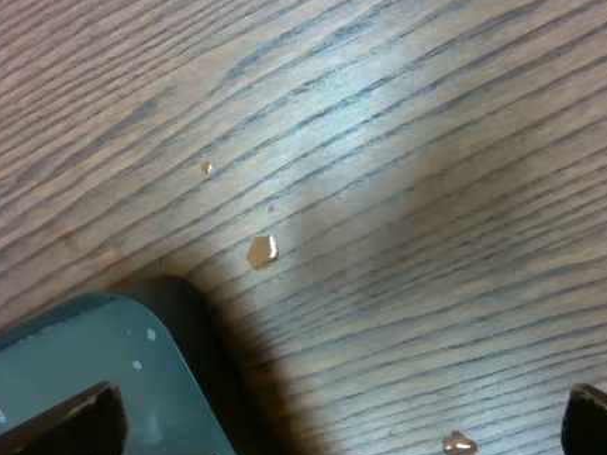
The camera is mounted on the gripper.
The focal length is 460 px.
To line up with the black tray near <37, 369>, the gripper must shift left.
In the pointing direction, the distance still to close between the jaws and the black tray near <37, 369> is 9.6 centimeters.
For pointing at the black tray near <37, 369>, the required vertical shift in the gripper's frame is down.
